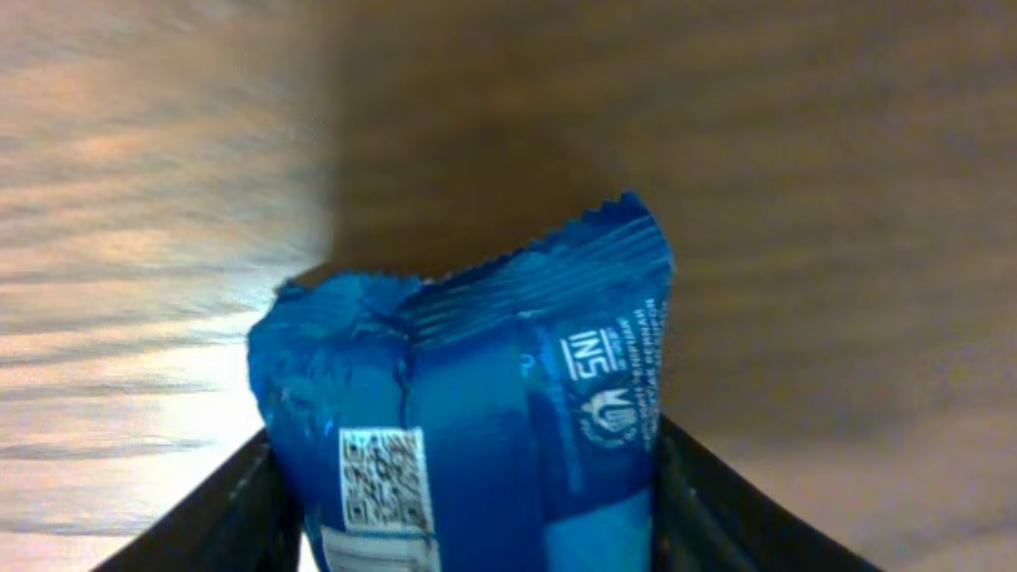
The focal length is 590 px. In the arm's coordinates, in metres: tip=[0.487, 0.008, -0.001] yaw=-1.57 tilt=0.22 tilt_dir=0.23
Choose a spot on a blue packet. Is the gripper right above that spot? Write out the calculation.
Blue packet: at (456, 390)
Going straight down, the gripper lands at: (443, 458)
Gap right in the picture ≈ 0.002 m
Gap up in the picture ≈ 0.022 m
Picture right, in the arm's axes = (cos(yaw), sin(yaw)) = (cos(-1.57), sin(-1.57)) = (0.001, -1.000)
Picture up, in the arm's axes = (-sin(yaw), cos(yaw)) = (1.000, 0.001)
Move = gap right · picture right + gap up · picture up = 0.002 · (0.001, -1.000) + 0.022 · (1.000, 0.001) = (0.022, -0.002) m
Goal = tip + move = (0.487, 0.008) + (0.022, -0.002) = (0.509, 0.006) m
Distance to move = √(0.022² + (-0.002)²) = 0.022 m
Lined up (within 0.02 m)? 0.022 ≥ 0.02, so no
